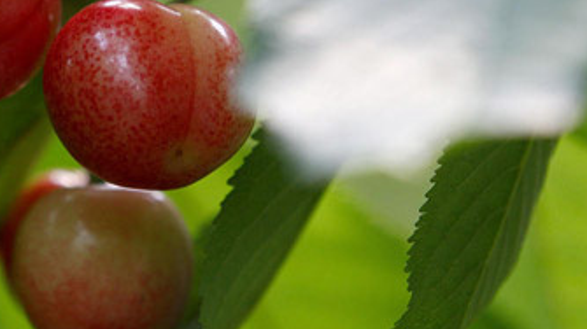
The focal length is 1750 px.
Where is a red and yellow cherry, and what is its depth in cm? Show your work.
Position in the image: (146, 91)
Opposite edges: (51, 46), (244, 139)
Span in pixels = √((244 − 51)² + (139 − 46)²) = 214 px
Actual span ≈ 2.2 cm
Depth = focal length × actual span / span in pixels = 1750 × 2.2 / 214 = 18.0 cm
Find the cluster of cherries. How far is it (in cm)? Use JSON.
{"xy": [93, 60], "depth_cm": 17.7}
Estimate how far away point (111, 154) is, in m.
0.179
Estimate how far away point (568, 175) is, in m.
0.278
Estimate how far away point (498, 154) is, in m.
0.196
